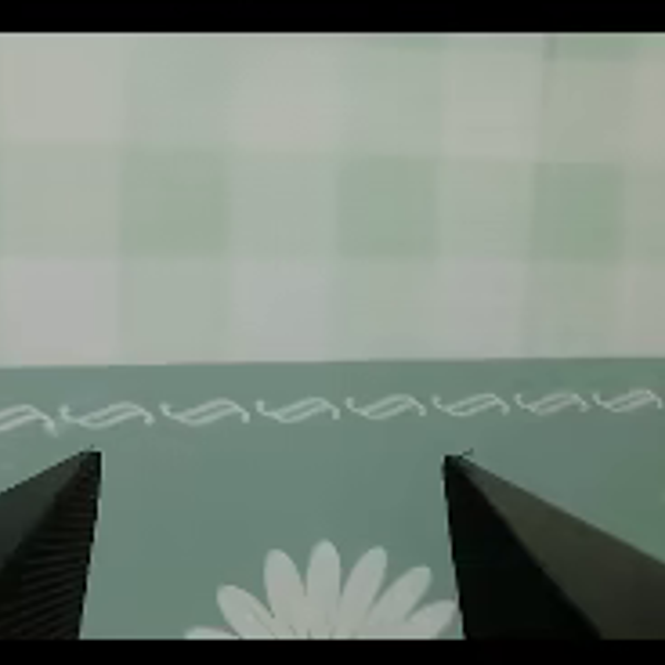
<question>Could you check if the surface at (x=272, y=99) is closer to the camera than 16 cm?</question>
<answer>no</answer>
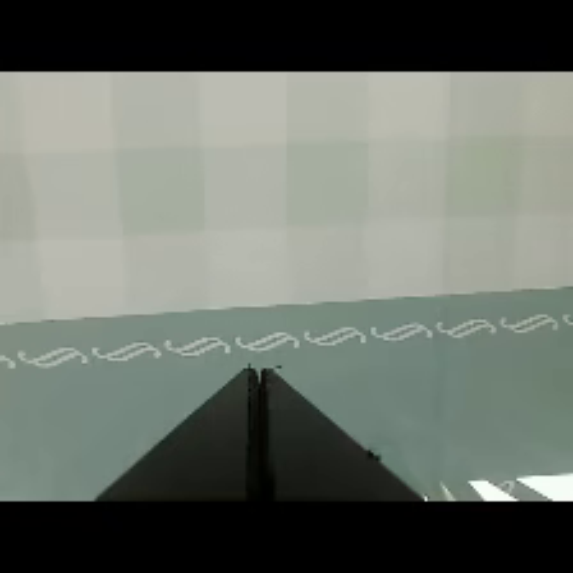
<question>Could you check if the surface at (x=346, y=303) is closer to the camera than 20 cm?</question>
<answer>no</answer>
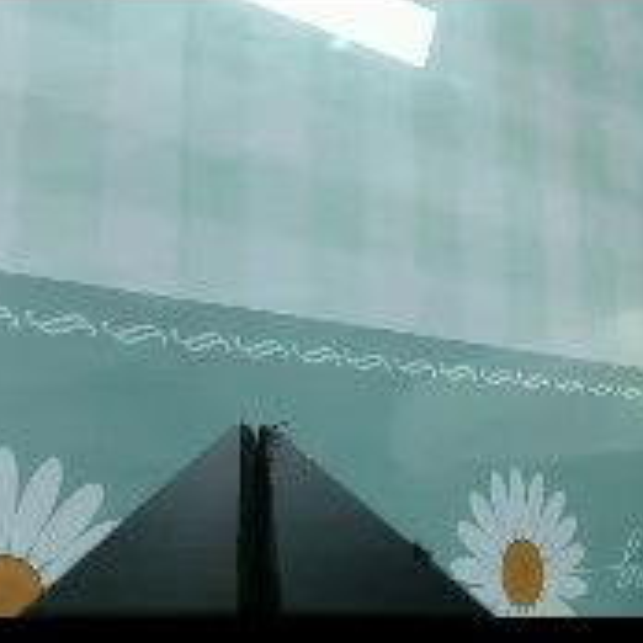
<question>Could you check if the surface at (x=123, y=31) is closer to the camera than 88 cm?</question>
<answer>yes</answer>
